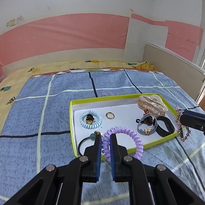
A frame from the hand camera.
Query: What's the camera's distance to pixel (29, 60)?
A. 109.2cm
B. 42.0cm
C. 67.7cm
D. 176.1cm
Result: A
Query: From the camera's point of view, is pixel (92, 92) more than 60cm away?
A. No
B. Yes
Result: A
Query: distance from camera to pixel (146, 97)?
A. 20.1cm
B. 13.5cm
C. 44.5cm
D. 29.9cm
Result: D
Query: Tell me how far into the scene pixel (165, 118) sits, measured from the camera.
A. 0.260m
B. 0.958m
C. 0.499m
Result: A
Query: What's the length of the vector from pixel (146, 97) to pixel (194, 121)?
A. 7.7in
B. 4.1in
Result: A
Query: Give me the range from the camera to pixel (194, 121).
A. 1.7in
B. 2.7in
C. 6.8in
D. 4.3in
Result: D
